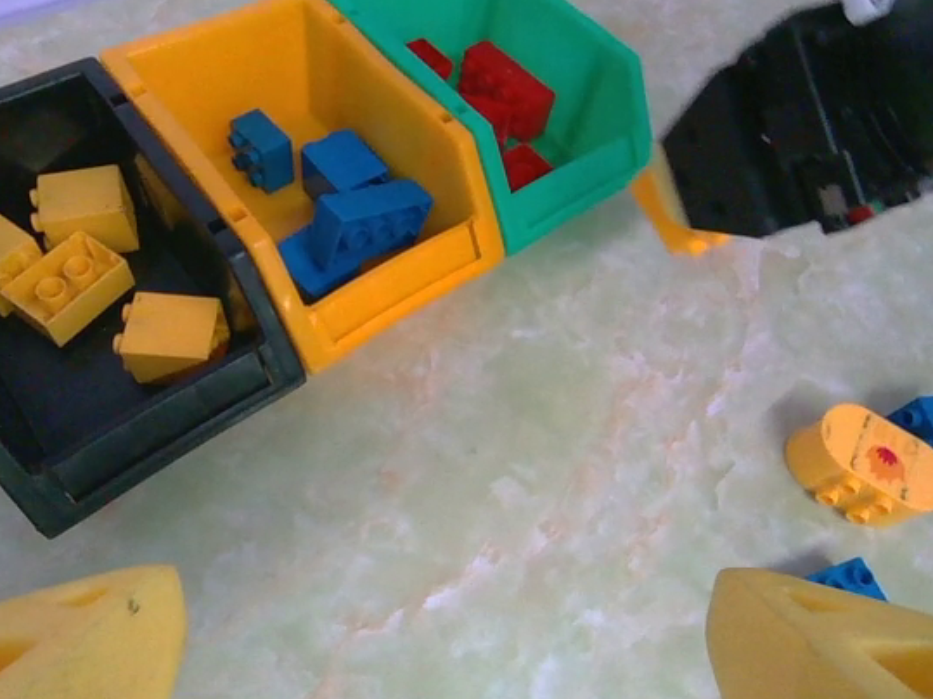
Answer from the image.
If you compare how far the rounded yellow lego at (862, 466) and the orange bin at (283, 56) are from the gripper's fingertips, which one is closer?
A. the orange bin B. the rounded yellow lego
B. the rounded yellow lego
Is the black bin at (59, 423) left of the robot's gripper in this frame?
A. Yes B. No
A. Yes
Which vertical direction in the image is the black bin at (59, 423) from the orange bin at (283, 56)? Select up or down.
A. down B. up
A. down
